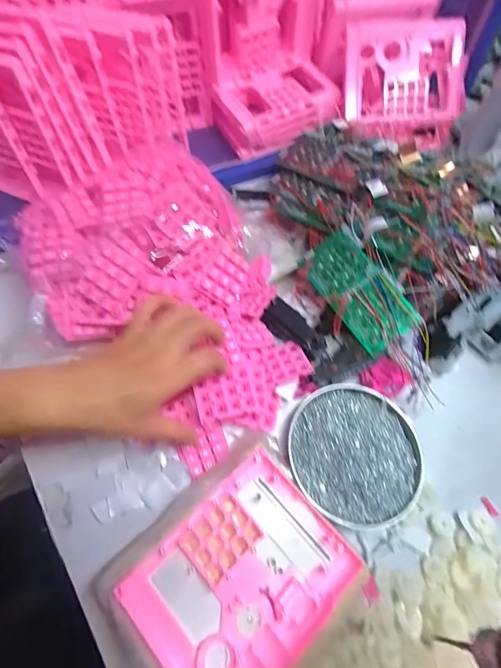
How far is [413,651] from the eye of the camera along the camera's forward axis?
0.305 metres

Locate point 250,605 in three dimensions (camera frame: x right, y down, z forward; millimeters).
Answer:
(0, 224, 294)

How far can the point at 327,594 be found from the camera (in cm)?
29.5

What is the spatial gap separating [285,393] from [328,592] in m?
0.179

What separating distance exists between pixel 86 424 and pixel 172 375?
7.6 cm

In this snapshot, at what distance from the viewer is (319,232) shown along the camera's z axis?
1.488 feet

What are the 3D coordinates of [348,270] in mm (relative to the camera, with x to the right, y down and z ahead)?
(115, -75, 422)

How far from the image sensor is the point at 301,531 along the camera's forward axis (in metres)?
0.321

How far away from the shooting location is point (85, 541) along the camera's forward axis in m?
0.332

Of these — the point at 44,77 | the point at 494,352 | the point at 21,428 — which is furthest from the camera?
the point at 494,352

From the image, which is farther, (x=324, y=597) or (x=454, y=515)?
(x=454, y=515)

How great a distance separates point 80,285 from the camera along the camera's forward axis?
355 millimetres

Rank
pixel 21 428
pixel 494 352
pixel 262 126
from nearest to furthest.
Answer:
pixel 21 428, pixel 494 352, pixel 262 126

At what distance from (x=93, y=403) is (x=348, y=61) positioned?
1.808 feet

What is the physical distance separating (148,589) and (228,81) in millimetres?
601

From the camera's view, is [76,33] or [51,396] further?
[76,33]

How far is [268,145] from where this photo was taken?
532 millimetres

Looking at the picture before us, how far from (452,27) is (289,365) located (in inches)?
20.52

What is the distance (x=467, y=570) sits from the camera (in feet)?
1.085

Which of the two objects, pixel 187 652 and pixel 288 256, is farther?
pixel 288 256

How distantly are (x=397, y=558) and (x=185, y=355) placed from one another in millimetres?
279

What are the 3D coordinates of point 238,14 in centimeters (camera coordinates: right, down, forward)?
(-1.5, -40.4, 45.2)

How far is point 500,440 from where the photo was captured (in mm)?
414
